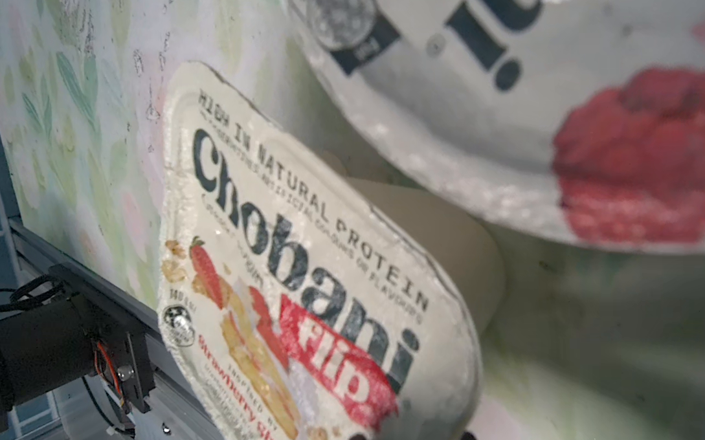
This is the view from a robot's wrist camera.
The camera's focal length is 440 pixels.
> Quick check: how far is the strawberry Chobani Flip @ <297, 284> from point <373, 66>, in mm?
about 54mm
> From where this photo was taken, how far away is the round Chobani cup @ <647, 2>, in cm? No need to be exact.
about 4cm
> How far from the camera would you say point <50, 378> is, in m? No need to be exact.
about 0.36m
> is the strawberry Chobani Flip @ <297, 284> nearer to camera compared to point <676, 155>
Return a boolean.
false
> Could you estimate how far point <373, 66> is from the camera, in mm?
about 57mm
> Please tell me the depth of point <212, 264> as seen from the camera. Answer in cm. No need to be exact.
about 13cm
